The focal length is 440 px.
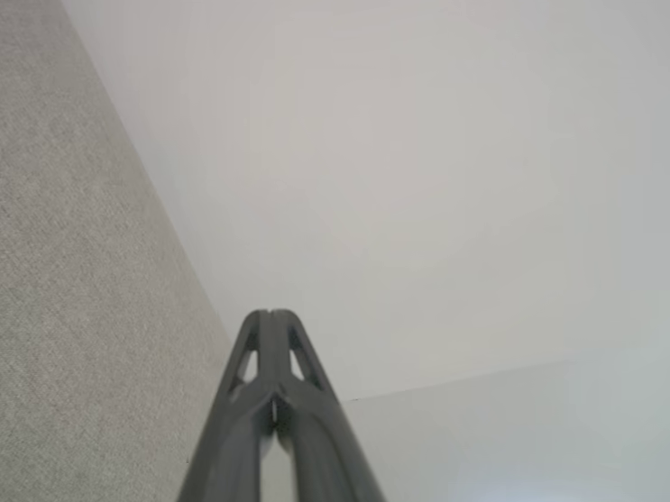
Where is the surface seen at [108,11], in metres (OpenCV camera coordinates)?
(-0.261, -0.278, 0.475)

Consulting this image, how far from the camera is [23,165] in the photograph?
22.2 centimetres

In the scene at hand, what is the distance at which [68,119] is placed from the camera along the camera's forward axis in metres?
0.282

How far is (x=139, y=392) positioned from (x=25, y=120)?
185 millimetres

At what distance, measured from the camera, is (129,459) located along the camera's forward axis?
0.252 meters

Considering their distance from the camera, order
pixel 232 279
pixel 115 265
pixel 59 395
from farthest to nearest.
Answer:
1. pixel 232 279
2. pixel 115 265
3. pixel 59 395

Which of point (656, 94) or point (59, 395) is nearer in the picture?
point (59, 395)

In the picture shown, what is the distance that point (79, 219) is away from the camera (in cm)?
26.2

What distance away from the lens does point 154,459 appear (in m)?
0.279

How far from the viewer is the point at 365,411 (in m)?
0.924

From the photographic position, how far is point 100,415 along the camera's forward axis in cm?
23.5

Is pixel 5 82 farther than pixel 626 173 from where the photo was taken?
No

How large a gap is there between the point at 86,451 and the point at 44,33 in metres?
0.279

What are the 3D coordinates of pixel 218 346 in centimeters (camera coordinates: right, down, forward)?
(-13.0, 10.5, 47.5)

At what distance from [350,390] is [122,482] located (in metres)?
0.643

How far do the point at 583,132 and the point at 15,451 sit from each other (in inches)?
24.33

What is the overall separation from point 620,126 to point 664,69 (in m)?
0.068

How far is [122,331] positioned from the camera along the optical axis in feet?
0.910

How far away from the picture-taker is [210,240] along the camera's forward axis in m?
0.670

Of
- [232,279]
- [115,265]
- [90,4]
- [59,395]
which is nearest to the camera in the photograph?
[59,395]

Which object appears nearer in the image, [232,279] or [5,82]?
[5,82]

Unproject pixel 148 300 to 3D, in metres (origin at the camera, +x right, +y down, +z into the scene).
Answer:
(-0.146, 0.039, 0.328)

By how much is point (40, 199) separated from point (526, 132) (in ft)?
1.719
